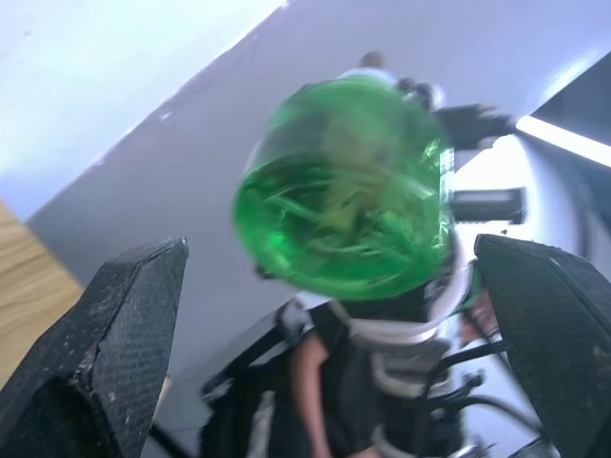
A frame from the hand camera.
Question: Tell me how far into the scene the surface at (165, 356) sits, measured from the camera. Report lengths in mm. Format: JSON
Answer: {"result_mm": 86}

Question: How far does the camera sit from the surface at (51, 8) in mm? Format: JSON
Answer: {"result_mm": 307}

Question: how far away is the surface at (313, 176) from the camera in this shot
Report lengths in mm. Format: JSON
Answer: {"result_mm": 95}

Question: What's the depth to the surface at (127, 101) in mm? Format: JSON
Answer: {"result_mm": 562}

Question: Verify: the surface at (297, 404) has smaller depth from the camera than the surface at (554, 373). Format: JSON
Answer: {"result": false}

Question: Give an estimate of the distance between the surface at (51, 8) and the surface at (297, 404). Report lengths in mm. Format: JSON
Answer: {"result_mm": 898}

Question: What's the depth to the surface at (452, 292) in mm? Format: JSON
Answer: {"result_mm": 194}

Question: need distance the surface at (452, 292) to the surface at (165, 356)
Report lengths in mm. Format: JSON
Answer: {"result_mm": 143}

